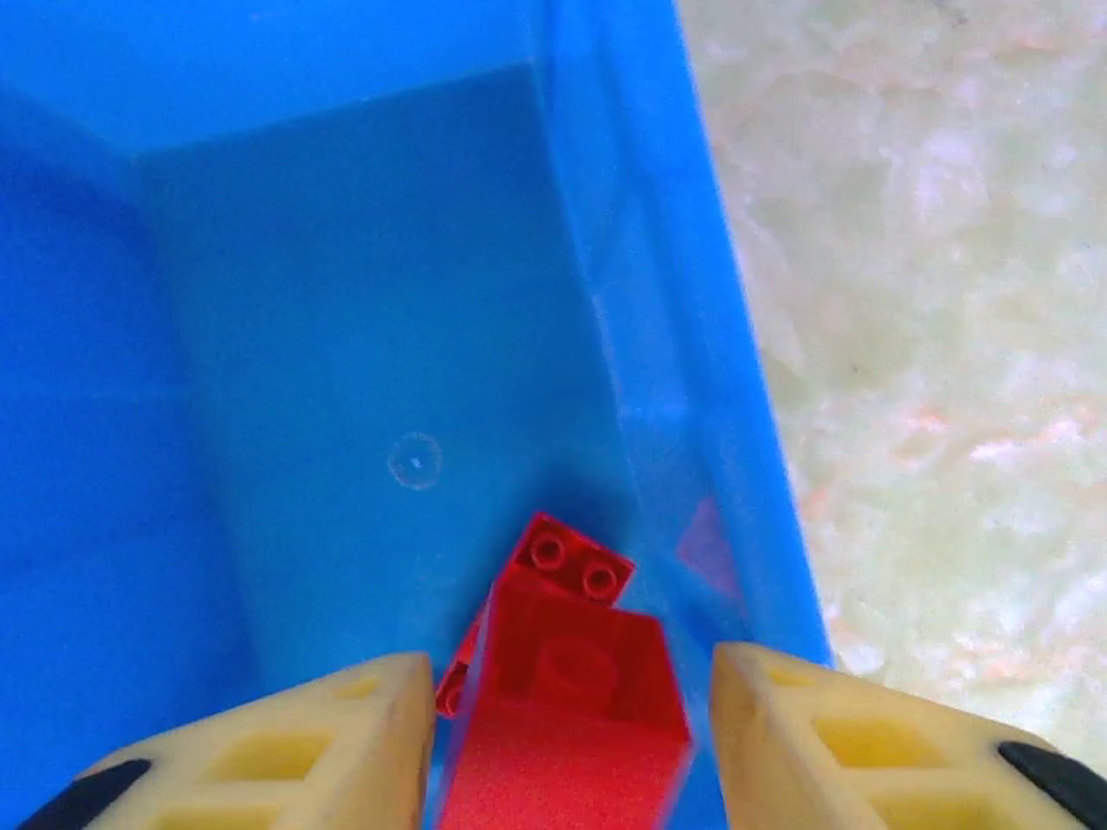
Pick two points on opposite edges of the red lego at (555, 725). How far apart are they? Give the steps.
True size ≈ 3.1 cm
Opposite edges: (467, 703), (688, 759)
Size in the image = sqrt((688 - 467)^2 + (759 - 703)^2) = 228 px
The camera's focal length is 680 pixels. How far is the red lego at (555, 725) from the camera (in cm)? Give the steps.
Distance from the camera = focal length * true size / size in the image = 680 * 3.1 / 228 = 9.2 cm
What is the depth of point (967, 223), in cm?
20.9
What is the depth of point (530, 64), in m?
0.203
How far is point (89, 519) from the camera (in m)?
0.153
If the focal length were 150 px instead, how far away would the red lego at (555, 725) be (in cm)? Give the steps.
Distance from the camera = focal length * true size / size in the image = 150 * 3.1 / 228 = 2.0 cm
